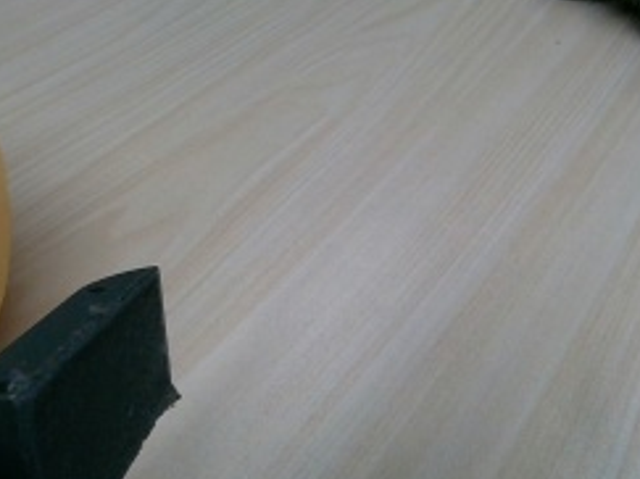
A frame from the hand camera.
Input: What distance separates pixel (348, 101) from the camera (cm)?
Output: Somewhere near 23.7cm.
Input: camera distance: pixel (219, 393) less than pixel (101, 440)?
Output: no
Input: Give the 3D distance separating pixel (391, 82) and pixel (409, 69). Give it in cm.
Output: Roughly 1.2cm.
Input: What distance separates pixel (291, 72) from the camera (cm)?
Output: 25.8cm from the camera.
